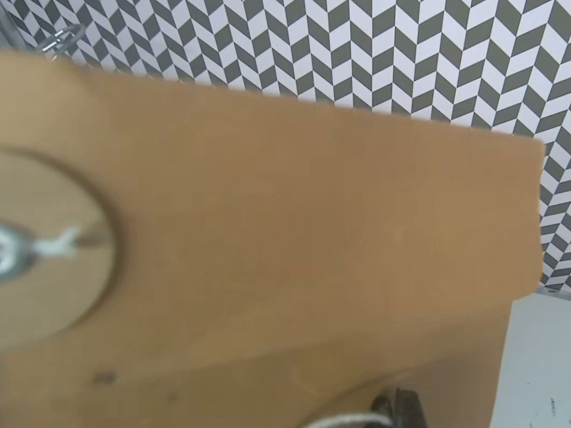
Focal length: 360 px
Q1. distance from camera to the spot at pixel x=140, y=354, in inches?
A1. 3.0in.

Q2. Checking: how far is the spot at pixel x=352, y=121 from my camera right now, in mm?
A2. 77mm.

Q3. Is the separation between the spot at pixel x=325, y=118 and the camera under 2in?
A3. No.

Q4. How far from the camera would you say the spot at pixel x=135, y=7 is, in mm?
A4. 504mm.

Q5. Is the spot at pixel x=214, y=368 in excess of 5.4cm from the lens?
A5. Yes.

